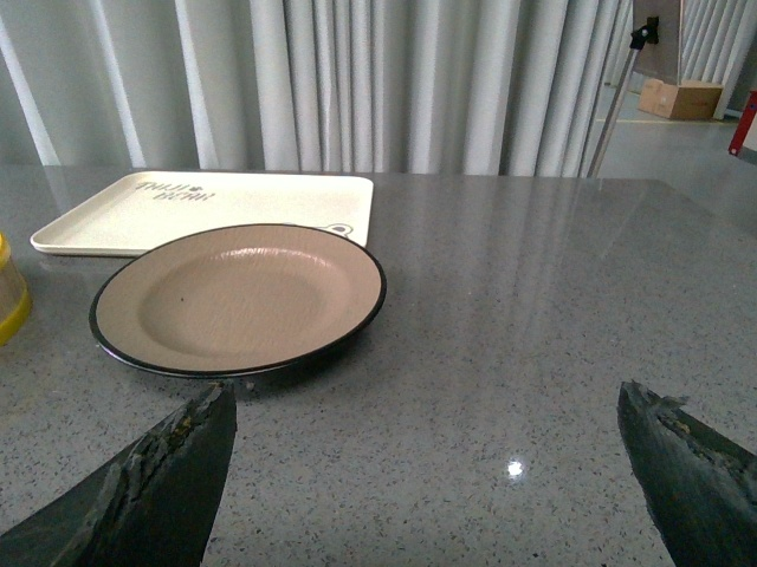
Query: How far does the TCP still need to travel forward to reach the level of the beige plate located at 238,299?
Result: roughly 0.280 meters
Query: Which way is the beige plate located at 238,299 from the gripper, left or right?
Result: left
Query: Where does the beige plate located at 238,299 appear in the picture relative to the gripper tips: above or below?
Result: above
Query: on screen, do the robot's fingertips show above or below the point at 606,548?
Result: above
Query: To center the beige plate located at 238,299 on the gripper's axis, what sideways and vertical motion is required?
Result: 0.133 meters to the left, 0.147 meters down
